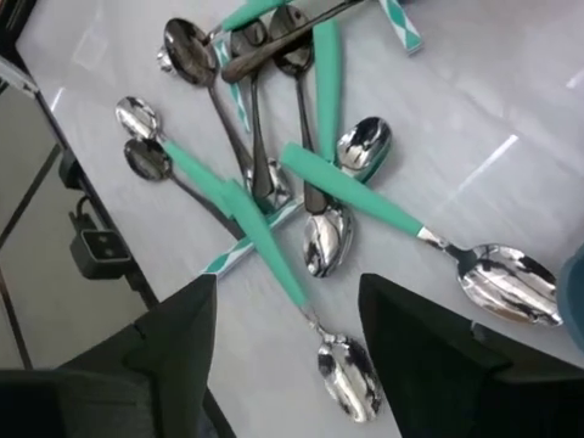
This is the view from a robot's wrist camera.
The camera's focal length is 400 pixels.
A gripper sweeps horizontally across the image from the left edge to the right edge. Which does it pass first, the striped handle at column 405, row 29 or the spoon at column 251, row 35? the spoon
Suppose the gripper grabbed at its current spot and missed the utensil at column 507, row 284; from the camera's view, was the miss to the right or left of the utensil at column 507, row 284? left
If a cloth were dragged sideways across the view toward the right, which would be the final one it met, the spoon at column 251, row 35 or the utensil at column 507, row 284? the utensil
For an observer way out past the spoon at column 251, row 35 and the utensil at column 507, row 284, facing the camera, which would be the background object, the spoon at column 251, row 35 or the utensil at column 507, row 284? the utensil
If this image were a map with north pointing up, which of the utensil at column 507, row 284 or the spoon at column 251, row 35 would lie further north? the spoon
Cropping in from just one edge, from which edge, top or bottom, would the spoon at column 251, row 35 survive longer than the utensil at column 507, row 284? bottom
